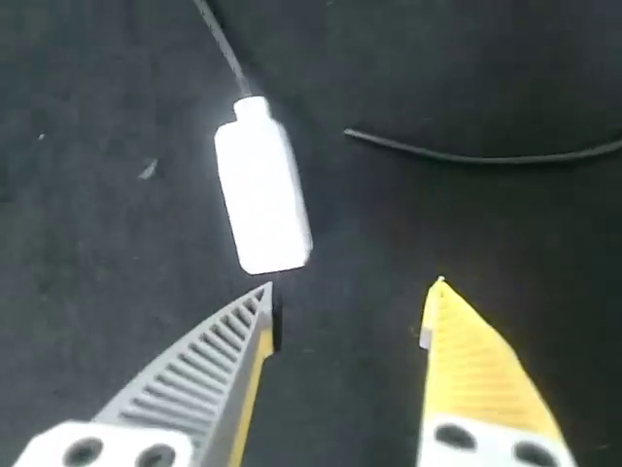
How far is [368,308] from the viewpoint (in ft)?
0.565

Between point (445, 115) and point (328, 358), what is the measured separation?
102mm

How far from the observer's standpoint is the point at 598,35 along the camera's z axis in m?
0.151

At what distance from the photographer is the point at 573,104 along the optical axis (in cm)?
15.5

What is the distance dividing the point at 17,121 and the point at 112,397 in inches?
4.47

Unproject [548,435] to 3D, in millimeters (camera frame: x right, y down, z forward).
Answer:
(41, 34, 74)

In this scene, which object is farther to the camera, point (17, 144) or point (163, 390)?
point (17, 144)

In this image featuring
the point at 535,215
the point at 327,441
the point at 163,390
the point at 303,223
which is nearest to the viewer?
the point at 163,390

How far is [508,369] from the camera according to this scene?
9.2 cm

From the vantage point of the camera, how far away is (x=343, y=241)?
16.7 centimetres

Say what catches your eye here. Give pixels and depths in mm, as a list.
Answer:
- white plug (260, 195): 137 mm

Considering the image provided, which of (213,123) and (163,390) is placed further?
(213,123)

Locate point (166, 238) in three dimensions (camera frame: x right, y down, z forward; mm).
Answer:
(-51, 3, 169)

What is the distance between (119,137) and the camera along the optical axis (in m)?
0.162

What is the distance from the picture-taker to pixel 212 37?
0.154m

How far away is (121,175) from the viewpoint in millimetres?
164

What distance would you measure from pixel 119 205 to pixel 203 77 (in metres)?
0.057

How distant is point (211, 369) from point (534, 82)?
0.142m
